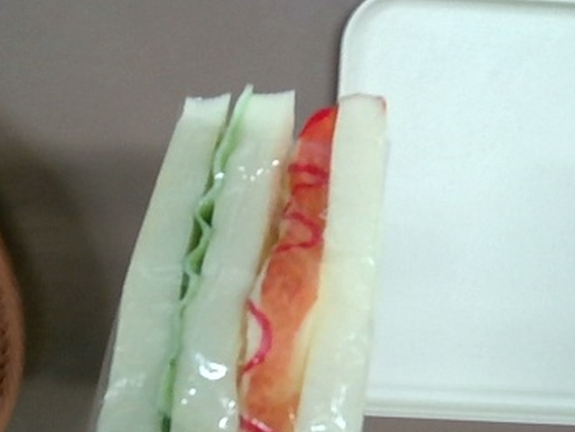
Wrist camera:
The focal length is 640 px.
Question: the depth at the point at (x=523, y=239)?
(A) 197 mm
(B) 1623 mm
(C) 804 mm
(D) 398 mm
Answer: (D) 398 mm

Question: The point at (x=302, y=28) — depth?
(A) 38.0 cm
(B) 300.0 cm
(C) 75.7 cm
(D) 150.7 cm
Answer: (A) 38.0 cm

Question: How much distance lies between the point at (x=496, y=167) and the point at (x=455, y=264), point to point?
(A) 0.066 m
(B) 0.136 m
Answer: (A) 0.066 m

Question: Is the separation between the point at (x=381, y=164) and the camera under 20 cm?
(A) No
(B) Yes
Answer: (B) Yes

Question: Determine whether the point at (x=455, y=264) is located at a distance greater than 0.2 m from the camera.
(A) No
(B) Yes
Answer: (B) Yes

